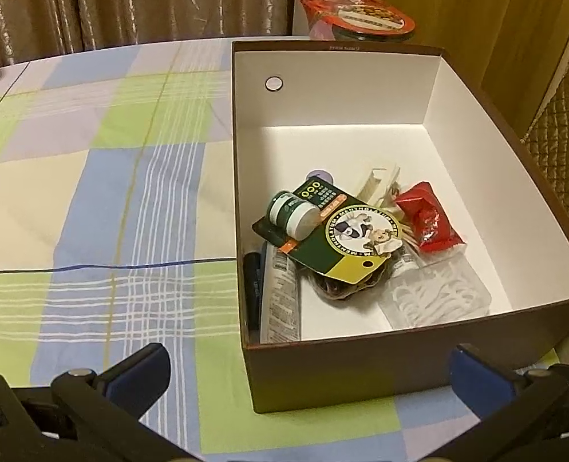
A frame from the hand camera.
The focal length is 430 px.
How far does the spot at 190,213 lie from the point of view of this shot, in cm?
The camera is 42.7cm from the spot at 190,213.

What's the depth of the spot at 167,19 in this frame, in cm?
The depth is 148.7cm.

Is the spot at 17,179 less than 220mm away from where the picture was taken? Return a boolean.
false

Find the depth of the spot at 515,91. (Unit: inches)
Somewhere near 34.4in.

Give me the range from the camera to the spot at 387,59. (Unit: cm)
It's roughly 45.8cm from the lens.

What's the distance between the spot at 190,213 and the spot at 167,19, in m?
roughly 1.386m

